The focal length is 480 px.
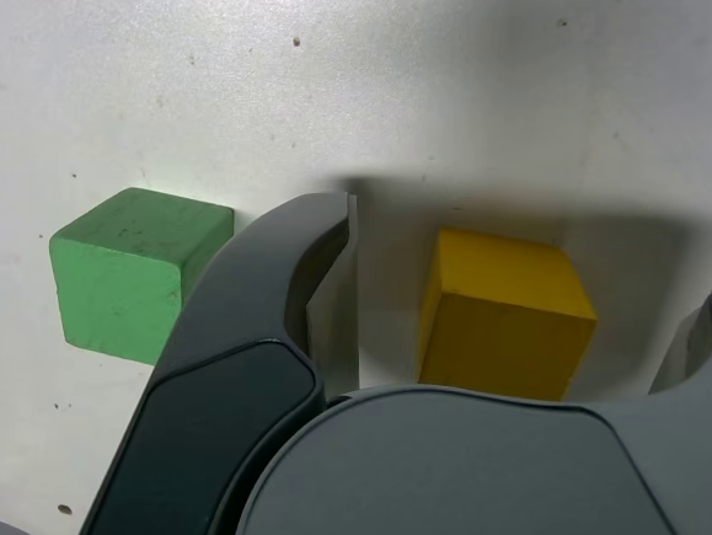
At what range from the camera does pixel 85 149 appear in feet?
0.51

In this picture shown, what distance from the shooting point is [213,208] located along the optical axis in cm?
15.7

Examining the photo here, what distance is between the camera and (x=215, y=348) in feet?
0.25

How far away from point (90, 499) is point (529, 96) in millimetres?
297

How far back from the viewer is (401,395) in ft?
0.21

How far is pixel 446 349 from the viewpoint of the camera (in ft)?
0.42

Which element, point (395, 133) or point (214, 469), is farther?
point (395, 133)

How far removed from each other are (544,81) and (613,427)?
9.9 centimetres

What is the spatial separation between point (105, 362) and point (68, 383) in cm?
2.8

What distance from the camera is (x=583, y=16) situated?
119 millimetres

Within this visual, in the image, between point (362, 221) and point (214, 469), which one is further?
point (362, 221)

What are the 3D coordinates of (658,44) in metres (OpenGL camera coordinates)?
(0.075, 0.055, -0.120)

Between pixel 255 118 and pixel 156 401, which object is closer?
pixel 156 401

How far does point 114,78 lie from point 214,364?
0.11m

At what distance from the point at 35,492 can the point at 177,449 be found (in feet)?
0.93

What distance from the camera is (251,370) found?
72mm

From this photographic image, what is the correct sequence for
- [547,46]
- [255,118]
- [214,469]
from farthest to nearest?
[255,118], [547,46], [214,469]

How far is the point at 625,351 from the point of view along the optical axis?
0.547 feet

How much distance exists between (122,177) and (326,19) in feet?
0.29

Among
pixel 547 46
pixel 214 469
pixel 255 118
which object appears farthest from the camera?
pixel 255 118

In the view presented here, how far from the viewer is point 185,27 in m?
0.13

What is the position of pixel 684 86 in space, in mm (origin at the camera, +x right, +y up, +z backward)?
(84, 46, -124)

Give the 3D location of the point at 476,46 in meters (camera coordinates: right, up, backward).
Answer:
(0.032, 0.058, -0.126)
